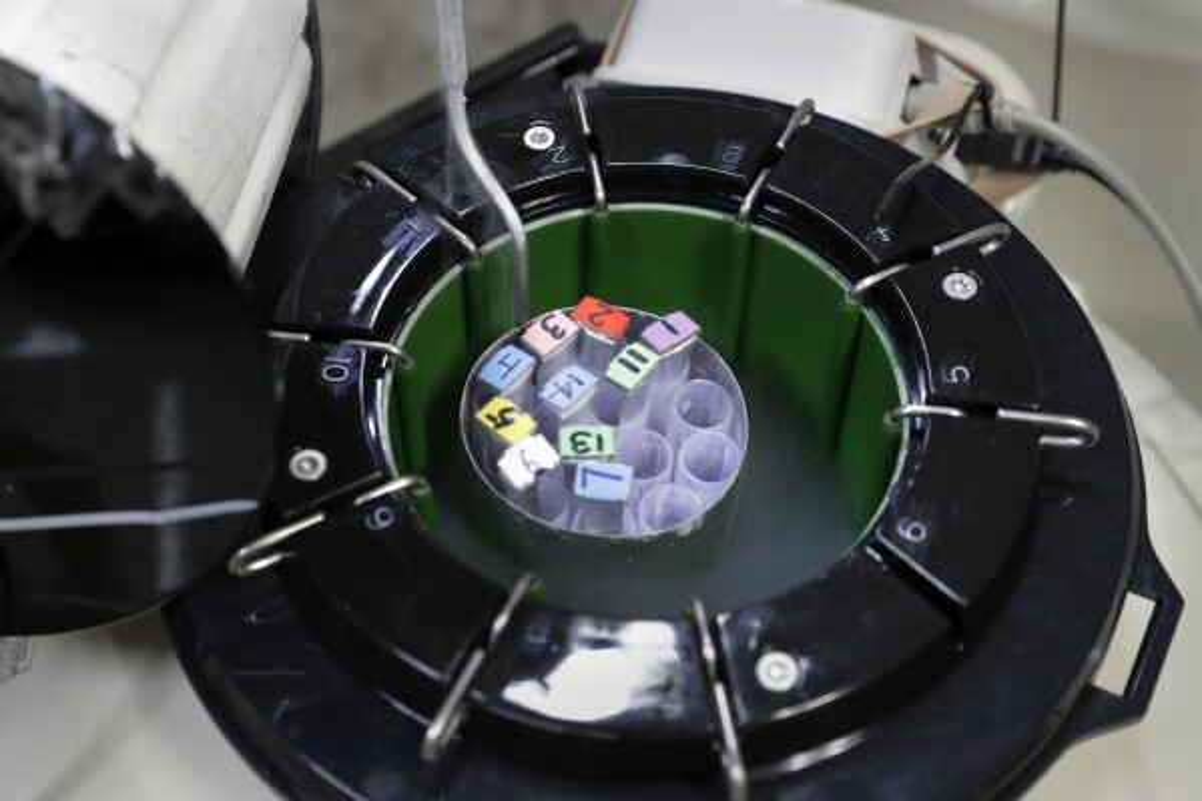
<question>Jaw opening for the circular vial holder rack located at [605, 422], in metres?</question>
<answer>Roughly 0.074 m.</answer>
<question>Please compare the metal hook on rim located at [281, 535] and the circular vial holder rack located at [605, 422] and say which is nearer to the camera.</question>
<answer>The metal hook on rim is the nearer one.</answer>
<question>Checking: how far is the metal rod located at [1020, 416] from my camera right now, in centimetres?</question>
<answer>I'd say 51.0 cm.</answer>
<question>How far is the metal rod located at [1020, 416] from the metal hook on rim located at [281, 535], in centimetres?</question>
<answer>Roughly 17.6 cm in a straight line.</answer>
